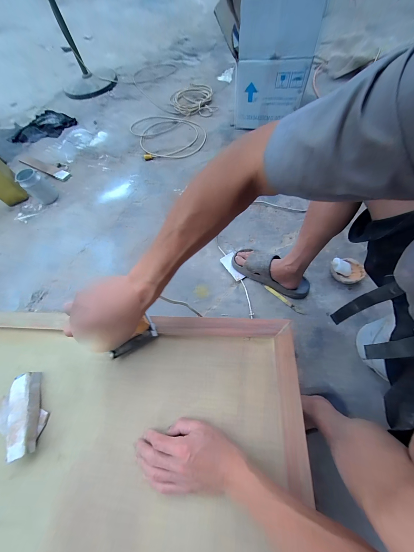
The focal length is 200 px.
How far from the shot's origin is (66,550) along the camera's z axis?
0.985 feet

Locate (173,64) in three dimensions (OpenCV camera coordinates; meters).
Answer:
(-0.244, -1.530, 1.441)

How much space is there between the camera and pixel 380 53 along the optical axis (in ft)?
3.718

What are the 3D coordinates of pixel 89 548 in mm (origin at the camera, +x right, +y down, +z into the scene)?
(-179, 414, 302)

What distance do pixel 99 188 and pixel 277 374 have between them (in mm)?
1098

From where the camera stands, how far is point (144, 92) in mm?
1331

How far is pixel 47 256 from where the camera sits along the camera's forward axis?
0.826 m

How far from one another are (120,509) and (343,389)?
57.9 cm

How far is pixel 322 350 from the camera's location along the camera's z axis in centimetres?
60.8

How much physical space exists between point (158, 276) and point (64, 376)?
338mm

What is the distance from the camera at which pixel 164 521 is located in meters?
0.314

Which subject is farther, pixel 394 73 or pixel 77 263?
pixel 77 263

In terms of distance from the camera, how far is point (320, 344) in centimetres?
61.5

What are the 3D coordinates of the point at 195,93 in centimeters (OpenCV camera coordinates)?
(-7.6, -117.1, 127.7)

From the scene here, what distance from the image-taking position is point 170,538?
0.306m

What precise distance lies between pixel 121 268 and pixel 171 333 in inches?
18.38

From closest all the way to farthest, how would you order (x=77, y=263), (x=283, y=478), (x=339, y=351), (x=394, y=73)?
(x=394, y=73), (x=283, y=478), (x=339, y=351), (x=77, y=263)

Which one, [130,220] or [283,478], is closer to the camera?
[283,478]

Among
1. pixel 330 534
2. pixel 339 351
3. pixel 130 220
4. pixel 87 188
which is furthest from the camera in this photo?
pixel 87 188

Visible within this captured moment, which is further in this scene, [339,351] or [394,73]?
[339,351]

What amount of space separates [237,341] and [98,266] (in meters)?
0.650

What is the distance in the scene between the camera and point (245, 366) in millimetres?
406

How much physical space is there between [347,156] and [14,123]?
1.943 meters
